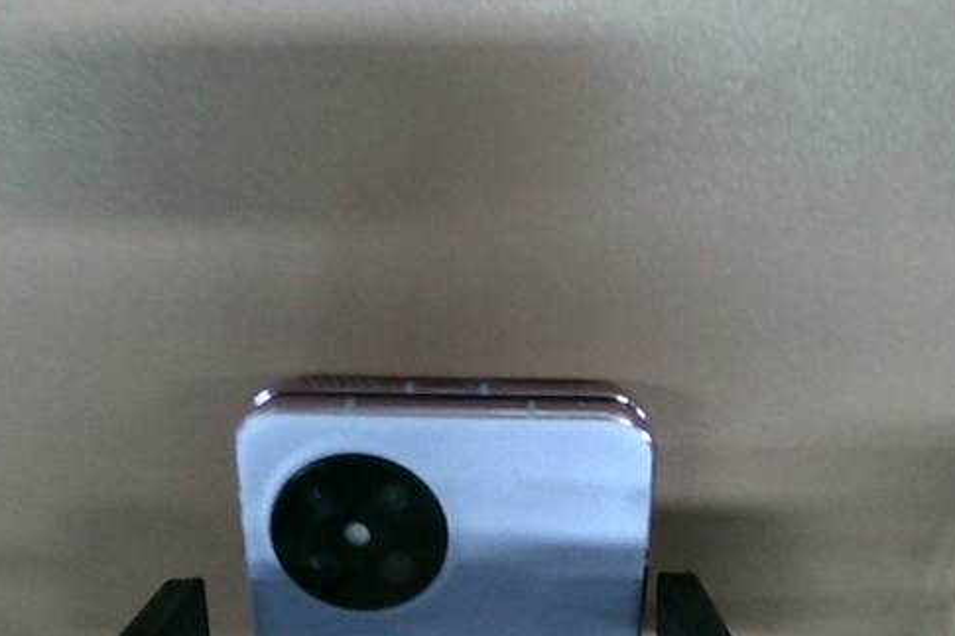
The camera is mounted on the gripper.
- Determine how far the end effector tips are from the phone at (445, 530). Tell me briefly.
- From the fingertips, the distance to the phone at (445, 530) comes to 1.4 in.
